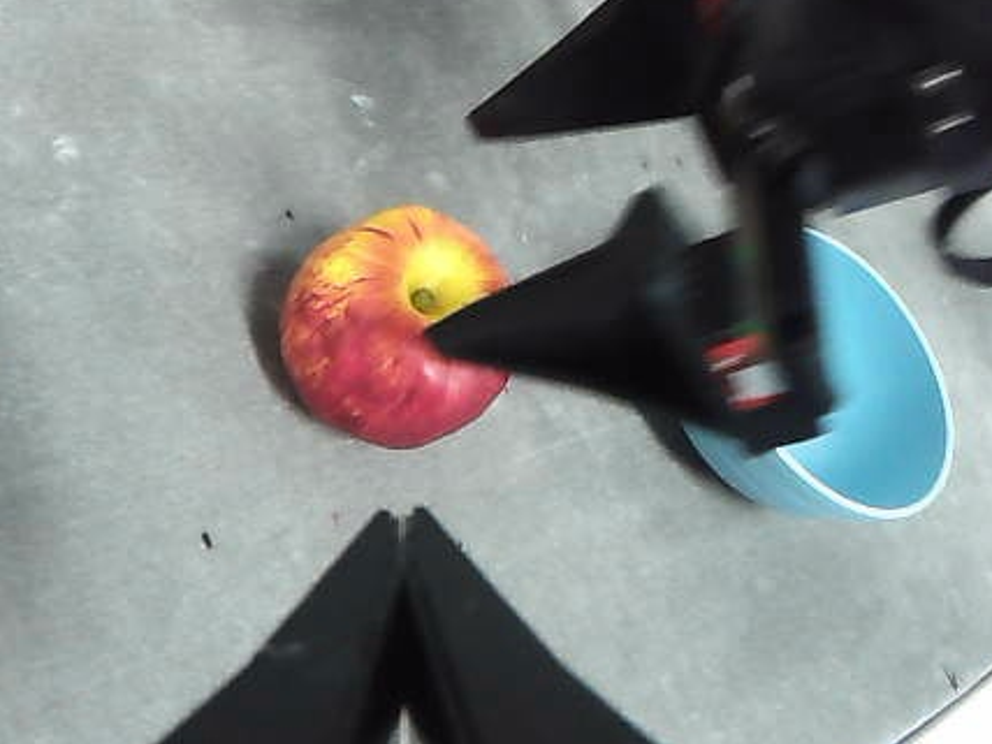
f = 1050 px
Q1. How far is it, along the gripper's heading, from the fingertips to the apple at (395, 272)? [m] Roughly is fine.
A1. 0.19 m

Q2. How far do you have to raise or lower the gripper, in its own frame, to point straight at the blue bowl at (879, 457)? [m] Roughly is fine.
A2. 0.14 m down

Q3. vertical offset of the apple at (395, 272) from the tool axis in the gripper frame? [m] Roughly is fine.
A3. 0.04 m down

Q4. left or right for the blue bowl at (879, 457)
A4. right

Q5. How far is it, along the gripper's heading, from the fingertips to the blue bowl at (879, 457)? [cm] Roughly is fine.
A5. 27 cm

